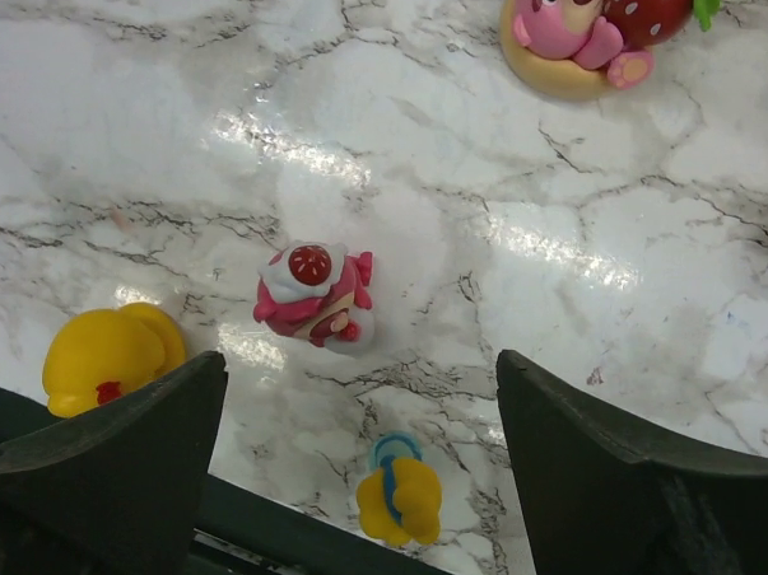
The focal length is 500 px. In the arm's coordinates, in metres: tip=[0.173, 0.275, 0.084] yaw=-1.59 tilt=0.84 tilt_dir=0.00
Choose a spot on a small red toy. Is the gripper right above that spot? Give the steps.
Small red toy: pixel (312, 290)
Where the gripper would land: (367, 344)
Error right in the image ~ -0.015 m
Error up in the image ~ 0.022 m
Image right, in the arm's axes = (cos(yaw), sin(yaw)) = (cos(-1.59), sin(-1.59)) = (-0.019, -1.000)
Image up, in the arm's axes = (-sin(yaw), cos(yaw)) = (1.000, -0.019)
Move = error right * image right + error up * image up = -0.015 * (-0.019, -1.000) + 0.022 * (1.000, -0.019) = (0.022, 0.015) m
New position = tip + move = (0.173, 0.275) + (0.022, 0.015) = (0.195, 0.290) m
Length of the move = sqrt(0.022**2 + 0.015**2) = 0.027 m
Lined up (within 0.02 m)? 0.027 >= 0.02, so no
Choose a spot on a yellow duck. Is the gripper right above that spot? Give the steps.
Yellow duck: pixel (108, 353)
Where the gripper would land: (367, 344)
Error right in the image ~ -0.089 m
Error up in the image ~ 0.001 m
Image right, in the arm's axes = (cos(yaw), sin(yaw)) = (cos(-1.59), sin(-1.59)) = (-0.019, -1.000)
Image up, in the arm's axes = (-sin(yaw), cos(yaw)) = (1.000, -0.019)
Move = error right * image right + error up * image up = -0.089 * (-0.019, -1.000) + 0.001 * (1.000, -0.019) = (0.003, 0.089) m
New position = tip + move = (0.173, 0.275) + (0.003, 0.089) = (0.176, 0.364) m
Length of the move = sqrt(0.003**2 + 0.089**2) = 0.089 m
Lined up (within 0.02 m)? 0.089 >= 0.02, so no
